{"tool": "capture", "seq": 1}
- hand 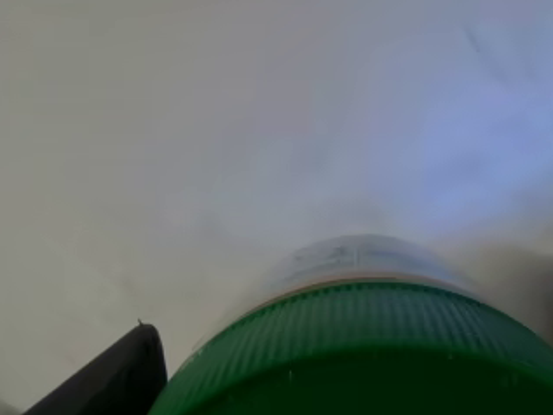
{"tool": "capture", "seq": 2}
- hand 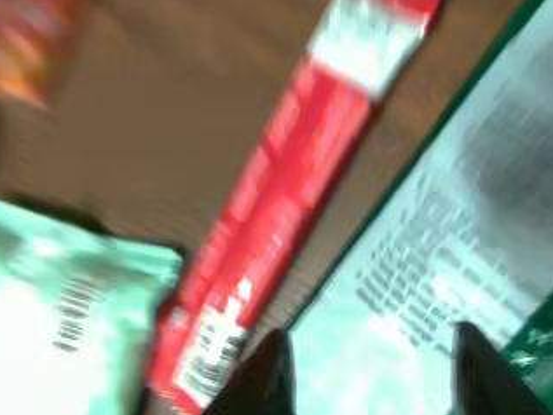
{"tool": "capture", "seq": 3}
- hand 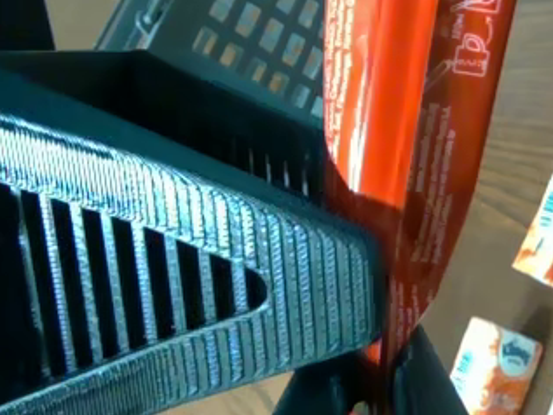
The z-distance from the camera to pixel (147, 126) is 0.134 metres.
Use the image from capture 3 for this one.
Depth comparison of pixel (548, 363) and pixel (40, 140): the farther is pixel (548, 363).
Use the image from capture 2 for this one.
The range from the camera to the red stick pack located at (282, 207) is 0.177 metres.
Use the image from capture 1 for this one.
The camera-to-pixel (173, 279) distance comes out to 0.235 metres.
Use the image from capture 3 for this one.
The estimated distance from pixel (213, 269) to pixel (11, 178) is 0.029 metres.
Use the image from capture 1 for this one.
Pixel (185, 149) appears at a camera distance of 0.197 metres.
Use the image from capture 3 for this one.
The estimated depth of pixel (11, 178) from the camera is 0.080 metres.
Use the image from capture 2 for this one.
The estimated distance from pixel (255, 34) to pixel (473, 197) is 0.094 metres.
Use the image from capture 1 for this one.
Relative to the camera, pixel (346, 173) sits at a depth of 0.173 metres.
